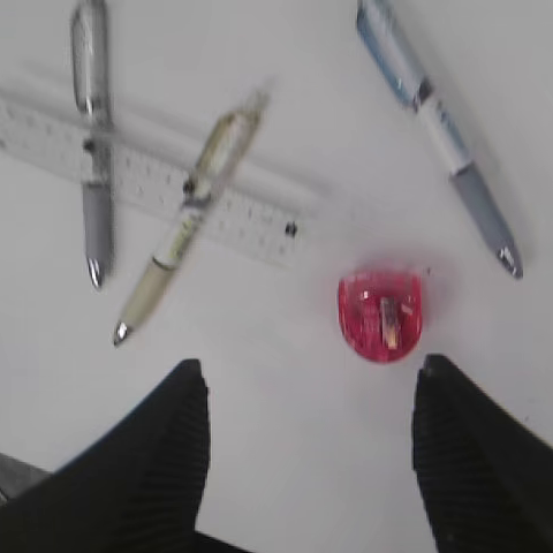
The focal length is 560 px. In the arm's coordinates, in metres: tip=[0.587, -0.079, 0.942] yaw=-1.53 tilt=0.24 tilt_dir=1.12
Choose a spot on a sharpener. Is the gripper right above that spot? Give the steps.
Sharpener: pixel (383, 315)
Spot straight below the gripper: (369, 215)
Gap right in the image: about 0.009 m
Gap up in the image: about -0.040 m
Image right, in the arm's axes = (cos(yaw), sin(yaw)) = (cos(-1.53), sin(-1.53)) = (0.041, -0.999)
Image up, in the arm's axes = (-sin(yaw), cos(yaw)) = (0.999, 0.041)
Move = gap right * image right + gap up * image up = 0.009 * (0.041, -0.999) + (-0.040) * (0.999, 0.041) = (-0.040, -0.011) m
New position = tip + move = (0.587, -0.079) + (-0.040, -0.011) = (0.547, -0.090) m
Distance to move = sqrt((-0.040)^2 + (-0.011)^2) = 0.041 m
Lined up (within 0.02 m)? 0.041 >= 0.02, so no
